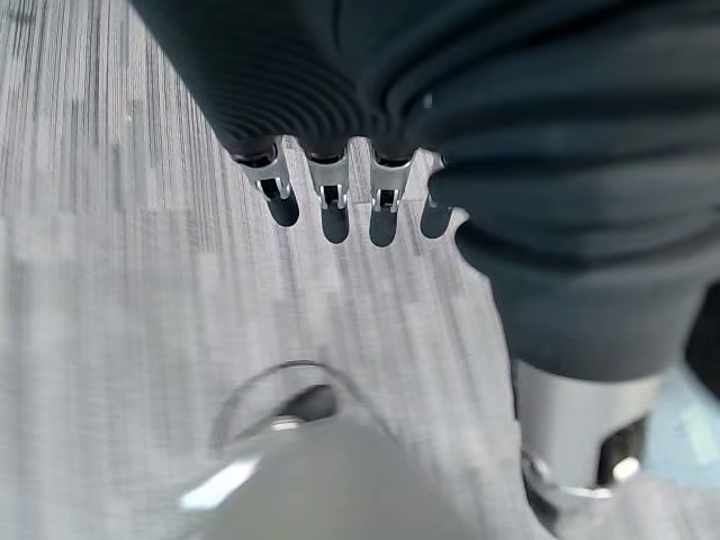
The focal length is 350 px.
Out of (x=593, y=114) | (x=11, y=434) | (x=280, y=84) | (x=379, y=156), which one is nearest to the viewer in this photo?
(x=593, y=114)

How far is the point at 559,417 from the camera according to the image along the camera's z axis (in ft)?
0.270

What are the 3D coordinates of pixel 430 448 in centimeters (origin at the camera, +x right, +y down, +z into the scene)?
(10.4, 25.8, 57.4)

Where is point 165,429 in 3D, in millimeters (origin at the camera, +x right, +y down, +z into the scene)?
(-288, 199, 504)

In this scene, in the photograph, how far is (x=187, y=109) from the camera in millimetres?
630

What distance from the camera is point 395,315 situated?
621 mm

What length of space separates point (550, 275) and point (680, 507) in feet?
3.002

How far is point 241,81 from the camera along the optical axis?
0.068 meters

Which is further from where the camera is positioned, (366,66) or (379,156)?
(379,156)

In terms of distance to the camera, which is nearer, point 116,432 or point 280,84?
point 280,84

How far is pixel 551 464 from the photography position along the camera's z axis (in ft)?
0.302

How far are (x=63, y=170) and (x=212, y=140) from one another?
23.1cm

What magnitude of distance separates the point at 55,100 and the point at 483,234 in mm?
805

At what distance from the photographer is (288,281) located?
23.35 inches

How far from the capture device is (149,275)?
54.8 cm

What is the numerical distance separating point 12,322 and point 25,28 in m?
0.528

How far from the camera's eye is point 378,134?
8.1cm

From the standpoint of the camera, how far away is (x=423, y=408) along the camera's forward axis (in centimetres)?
58.9

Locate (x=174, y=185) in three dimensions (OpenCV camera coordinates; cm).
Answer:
(-32.3, -17.8, 59.1)

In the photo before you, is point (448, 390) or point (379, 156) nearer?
point (379, 156)

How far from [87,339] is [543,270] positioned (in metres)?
0.629

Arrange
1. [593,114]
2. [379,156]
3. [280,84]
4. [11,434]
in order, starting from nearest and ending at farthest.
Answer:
[593,114], [280,84], [379,156], [11,434]

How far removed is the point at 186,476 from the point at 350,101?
0.578 metres
